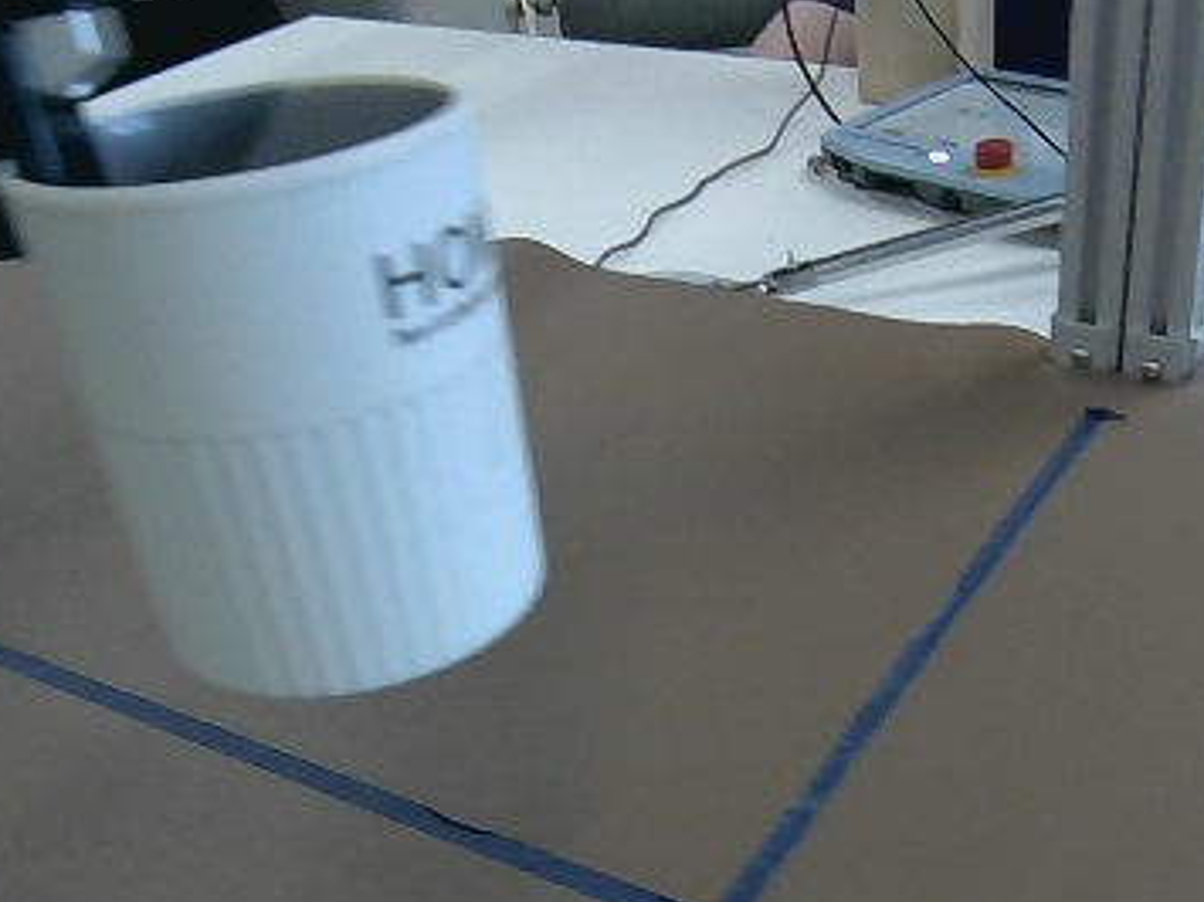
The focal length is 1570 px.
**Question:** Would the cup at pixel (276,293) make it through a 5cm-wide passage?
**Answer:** No.

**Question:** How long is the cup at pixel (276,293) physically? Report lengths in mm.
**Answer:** Roughly 124mm.

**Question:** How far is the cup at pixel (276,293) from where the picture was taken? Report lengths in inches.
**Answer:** Roughly 11in.

